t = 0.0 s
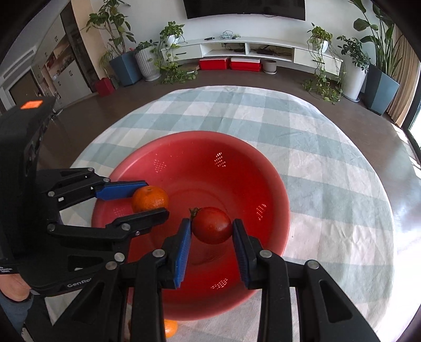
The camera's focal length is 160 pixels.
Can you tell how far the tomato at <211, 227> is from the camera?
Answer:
About 0.11 m
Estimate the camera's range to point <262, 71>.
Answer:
About 1.49 m
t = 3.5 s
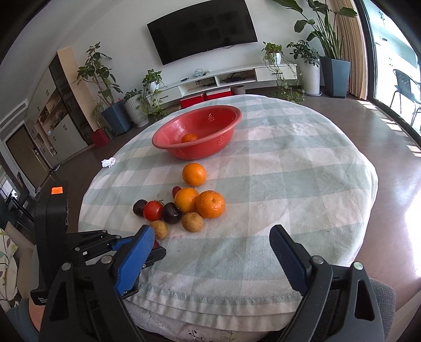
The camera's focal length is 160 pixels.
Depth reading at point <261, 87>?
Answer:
About 1.98 m
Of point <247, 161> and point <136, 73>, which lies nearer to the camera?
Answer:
Point <247, 161>
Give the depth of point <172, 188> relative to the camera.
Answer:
About 0.28 m
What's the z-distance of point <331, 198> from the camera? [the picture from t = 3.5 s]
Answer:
About 0.17 m
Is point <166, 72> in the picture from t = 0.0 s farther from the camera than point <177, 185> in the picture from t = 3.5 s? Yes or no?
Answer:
Yes
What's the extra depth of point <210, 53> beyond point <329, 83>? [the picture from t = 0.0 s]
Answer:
About 0.40 m
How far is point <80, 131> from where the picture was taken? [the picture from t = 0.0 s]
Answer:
About 1.50 m
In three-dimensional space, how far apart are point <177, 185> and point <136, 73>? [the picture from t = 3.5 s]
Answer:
About 2.58 m
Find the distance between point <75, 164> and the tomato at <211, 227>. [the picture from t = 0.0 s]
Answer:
About 0.38 m
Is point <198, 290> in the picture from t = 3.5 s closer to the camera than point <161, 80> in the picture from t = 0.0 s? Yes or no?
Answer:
Yes
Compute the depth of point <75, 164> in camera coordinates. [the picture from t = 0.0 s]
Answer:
About 0.29 m
